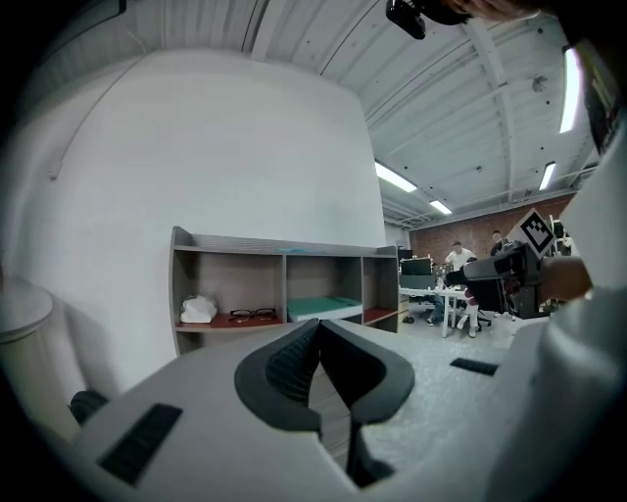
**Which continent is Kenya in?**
Africa

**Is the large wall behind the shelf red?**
No, it's white.

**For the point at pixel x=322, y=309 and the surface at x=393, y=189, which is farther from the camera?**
the surface at x=393, y=189

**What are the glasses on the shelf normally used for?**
They are worn over the eyes, usually to help someone see more clearly.

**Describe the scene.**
A dark gripper points toward a low shelf unit against a white wall, with a white crumpled item, glasses and a teal flat object in its compartments. To the right, people stand near desks and monitors in front of a brick wall. Bright strip lights hang from a pale ceiling.

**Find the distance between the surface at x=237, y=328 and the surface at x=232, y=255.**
approx. 0.244m

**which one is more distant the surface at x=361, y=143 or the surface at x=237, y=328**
the surface at x=361, y=143

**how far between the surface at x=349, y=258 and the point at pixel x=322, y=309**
approx. 0.264m

